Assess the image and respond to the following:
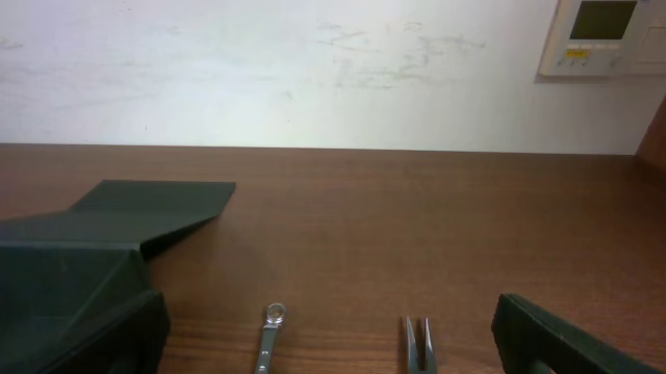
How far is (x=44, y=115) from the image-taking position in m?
0.609

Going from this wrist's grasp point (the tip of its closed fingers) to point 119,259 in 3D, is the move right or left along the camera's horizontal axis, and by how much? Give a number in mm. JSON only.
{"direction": "left", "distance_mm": 163}

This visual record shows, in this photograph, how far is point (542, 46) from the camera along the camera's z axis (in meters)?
0.537

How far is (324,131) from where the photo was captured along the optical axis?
2.028 ft

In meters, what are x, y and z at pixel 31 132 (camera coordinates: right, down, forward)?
(-0.558, -0.100, 0.625)

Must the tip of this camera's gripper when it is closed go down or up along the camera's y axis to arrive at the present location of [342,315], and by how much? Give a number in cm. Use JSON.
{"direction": "down", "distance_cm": 8.1}

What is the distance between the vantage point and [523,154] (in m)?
0.623

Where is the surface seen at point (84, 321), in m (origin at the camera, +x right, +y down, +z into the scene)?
(-0.150, 0.084, 0.205)

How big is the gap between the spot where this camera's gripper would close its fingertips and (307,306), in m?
0.228

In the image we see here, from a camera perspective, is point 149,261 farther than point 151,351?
Yes

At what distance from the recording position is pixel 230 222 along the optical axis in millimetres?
421

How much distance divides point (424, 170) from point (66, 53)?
62.6 cm

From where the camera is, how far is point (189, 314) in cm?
29.8

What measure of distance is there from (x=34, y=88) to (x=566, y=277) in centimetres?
84.0

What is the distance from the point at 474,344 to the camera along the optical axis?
0.276 metres

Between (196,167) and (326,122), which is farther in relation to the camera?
(326,122)

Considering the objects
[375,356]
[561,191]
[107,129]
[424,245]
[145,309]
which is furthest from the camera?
[107,129]

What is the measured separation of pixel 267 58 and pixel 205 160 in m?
0.201

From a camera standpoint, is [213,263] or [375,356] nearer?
[375,356]

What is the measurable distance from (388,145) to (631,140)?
444 mm

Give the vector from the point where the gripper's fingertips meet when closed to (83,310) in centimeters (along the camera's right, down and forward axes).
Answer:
(-15.3, 4.3, 11.4)

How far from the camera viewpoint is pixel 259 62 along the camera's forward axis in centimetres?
56.0

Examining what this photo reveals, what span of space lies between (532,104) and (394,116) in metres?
0.239

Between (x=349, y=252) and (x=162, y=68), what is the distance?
0.451 m

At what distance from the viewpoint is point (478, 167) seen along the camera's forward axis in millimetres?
567

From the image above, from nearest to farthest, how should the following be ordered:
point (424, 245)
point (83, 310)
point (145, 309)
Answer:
point (145, 309) → point (83, 310) → point (424, 245)

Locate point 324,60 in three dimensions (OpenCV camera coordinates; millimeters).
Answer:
(-10, -207, 556)
